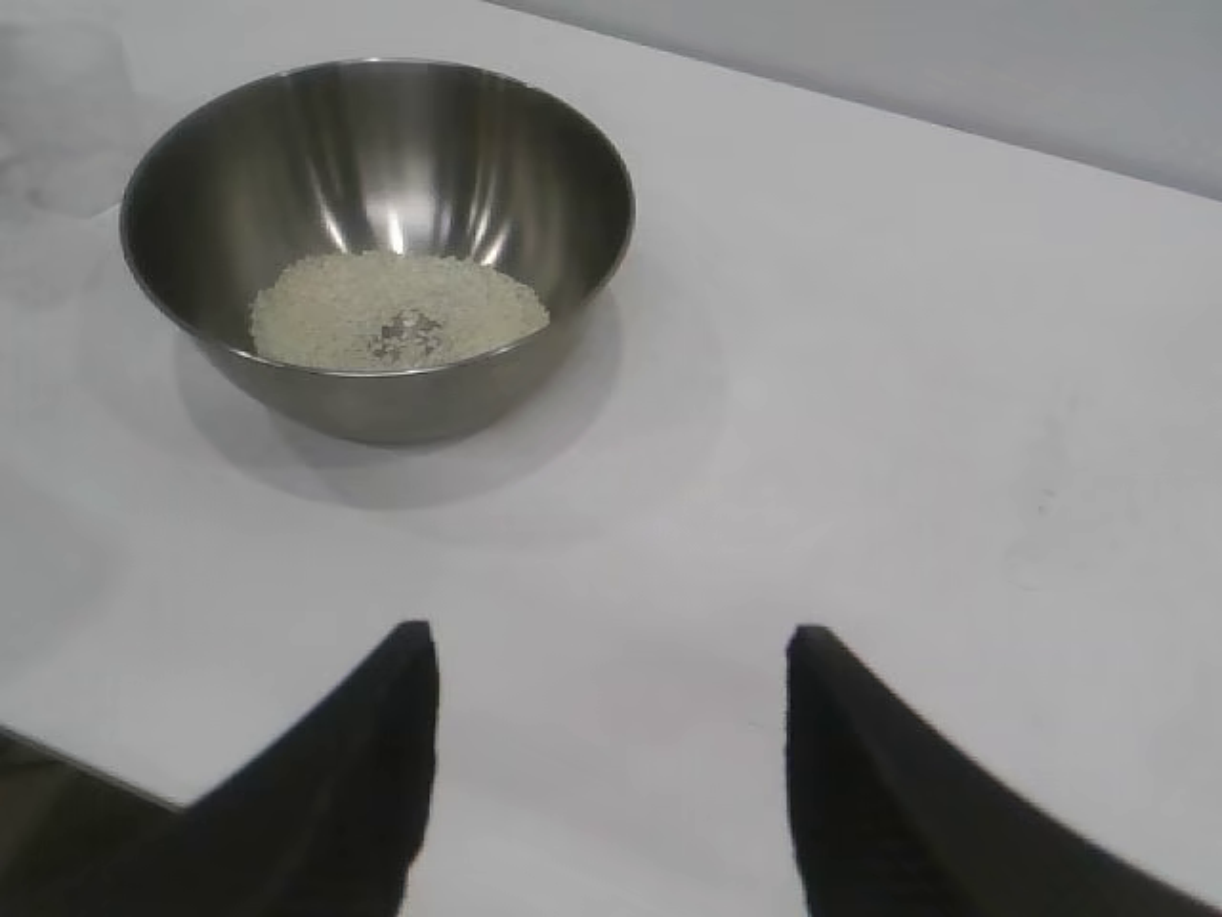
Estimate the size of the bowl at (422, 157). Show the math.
Actual size ≈ 20.5 cm
Edges: (182, 122), (572, 343)
Size in pixels = √((572 - 182)² + (343 - 122)²) = 448 px
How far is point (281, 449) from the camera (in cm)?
42.9
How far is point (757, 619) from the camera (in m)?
0.393
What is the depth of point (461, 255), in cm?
50.9
